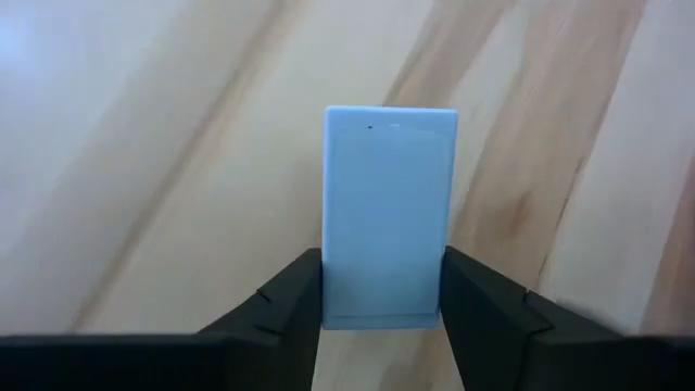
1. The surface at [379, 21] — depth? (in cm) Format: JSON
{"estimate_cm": 13.8}
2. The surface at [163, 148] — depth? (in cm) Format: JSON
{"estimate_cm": 12.1}
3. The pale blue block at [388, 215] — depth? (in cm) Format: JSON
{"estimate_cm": 8.9}
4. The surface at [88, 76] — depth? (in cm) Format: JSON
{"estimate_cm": 12.1}
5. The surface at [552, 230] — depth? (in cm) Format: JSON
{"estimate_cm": 13.6}
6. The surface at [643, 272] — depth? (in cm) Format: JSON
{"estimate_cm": 14.0}
